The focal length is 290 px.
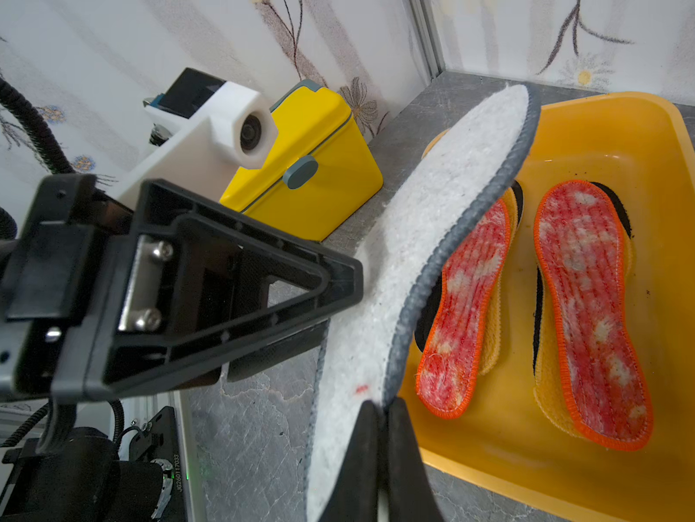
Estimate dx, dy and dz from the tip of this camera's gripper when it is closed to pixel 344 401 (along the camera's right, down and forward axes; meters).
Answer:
(-0.012, -0.002, 0.011)

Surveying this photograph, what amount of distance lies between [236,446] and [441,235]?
1.284ft

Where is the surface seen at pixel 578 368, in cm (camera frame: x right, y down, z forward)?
(17.6, 7.6, 20.7)

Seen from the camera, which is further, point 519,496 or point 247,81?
point 247,81

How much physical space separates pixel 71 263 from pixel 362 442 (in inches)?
3.71

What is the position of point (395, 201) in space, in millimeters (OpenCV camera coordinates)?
(25, -28, 143)

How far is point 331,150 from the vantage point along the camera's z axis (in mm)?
406

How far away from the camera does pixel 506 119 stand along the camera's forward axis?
0.371ft

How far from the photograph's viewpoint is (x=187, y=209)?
0.10 meters

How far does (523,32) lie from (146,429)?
793 mm

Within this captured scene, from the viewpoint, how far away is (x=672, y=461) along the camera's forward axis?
179 millimetres

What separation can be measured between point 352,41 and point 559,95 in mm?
371

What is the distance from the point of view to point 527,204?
0.33 meters

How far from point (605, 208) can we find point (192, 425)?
0.56 metres

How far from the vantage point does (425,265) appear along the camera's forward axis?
10.2 centimetres

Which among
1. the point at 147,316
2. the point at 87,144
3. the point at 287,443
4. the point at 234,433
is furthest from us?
the point at 87,144

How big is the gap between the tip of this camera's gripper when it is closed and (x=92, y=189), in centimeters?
11.6

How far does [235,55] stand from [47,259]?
50.4 cm

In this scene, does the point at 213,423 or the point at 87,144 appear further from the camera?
the point at 87,144

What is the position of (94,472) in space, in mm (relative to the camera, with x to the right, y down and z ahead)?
(-246, 193, 324)

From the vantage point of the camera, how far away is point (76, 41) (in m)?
0.41

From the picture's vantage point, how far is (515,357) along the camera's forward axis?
26.0cm

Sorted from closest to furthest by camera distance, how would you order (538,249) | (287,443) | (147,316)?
(147,316), (538,249), (287,443)

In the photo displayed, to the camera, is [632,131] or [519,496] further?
[632,131]

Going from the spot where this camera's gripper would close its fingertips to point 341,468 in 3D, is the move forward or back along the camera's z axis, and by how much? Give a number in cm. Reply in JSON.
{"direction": "back", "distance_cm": 2.4}

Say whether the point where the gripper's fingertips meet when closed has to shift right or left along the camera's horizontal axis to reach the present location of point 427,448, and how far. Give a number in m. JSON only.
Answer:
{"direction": "right", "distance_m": 0.048}

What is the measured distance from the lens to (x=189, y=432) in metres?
0.43
